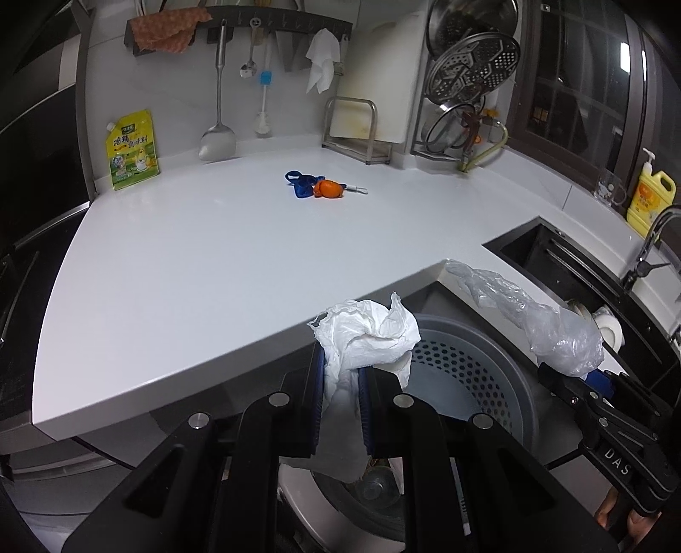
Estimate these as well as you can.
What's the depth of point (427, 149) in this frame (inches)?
23.8 inches
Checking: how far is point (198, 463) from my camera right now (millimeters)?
47 millimeters
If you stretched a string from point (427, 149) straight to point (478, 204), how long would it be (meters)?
0.221 meters
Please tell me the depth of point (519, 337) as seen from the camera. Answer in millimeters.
246 millimeters
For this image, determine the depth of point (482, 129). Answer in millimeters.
636 millimeters
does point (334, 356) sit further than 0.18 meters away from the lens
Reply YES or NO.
NO
